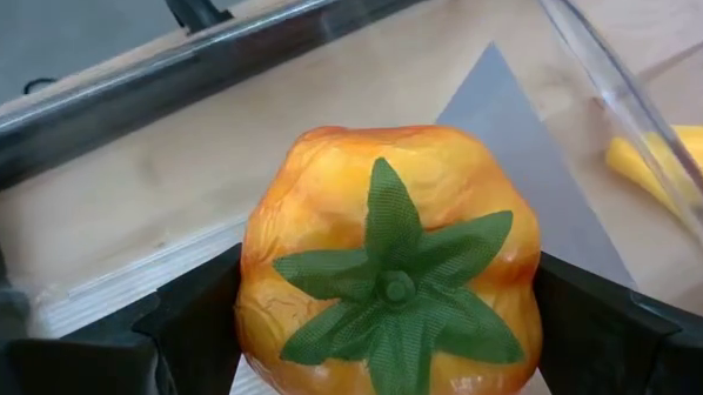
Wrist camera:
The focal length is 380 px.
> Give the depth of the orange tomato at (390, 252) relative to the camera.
7.8 cm
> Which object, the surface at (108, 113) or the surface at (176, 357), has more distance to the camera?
the surface at (108, 113)
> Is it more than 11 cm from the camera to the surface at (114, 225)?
yes
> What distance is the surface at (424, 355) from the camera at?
7.6 cm
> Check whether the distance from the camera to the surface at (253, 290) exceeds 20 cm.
no
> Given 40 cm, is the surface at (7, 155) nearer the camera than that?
yes
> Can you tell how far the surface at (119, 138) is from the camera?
19.9 cm
